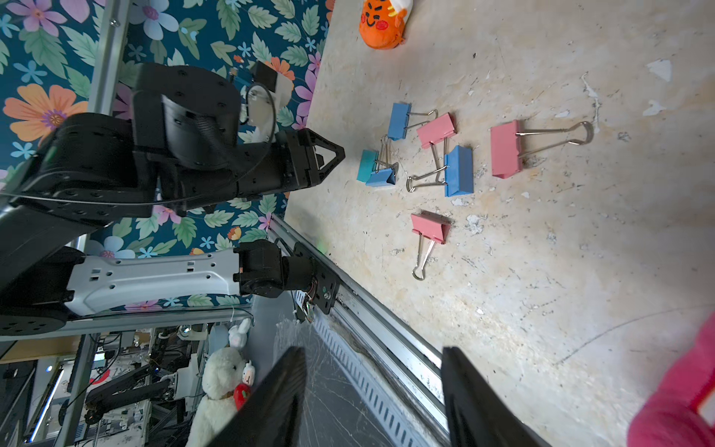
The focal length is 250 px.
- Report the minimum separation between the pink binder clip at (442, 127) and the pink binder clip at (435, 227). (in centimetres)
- 8.4 cm
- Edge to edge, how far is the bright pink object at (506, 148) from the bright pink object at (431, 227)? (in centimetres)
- 7.4 cm
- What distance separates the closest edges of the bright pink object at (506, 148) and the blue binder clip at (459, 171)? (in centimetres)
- 2.9 cm
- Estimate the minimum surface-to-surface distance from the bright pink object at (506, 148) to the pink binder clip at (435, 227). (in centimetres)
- 7.5 cm
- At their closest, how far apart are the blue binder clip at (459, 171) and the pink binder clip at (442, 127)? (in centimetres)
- 3.0 cm
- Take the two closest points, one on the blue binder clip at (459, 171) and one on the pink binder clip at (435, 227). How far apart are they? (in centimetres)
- 2.7 cm
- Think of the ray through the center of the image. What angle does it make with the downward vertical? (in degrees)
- 52 degrees
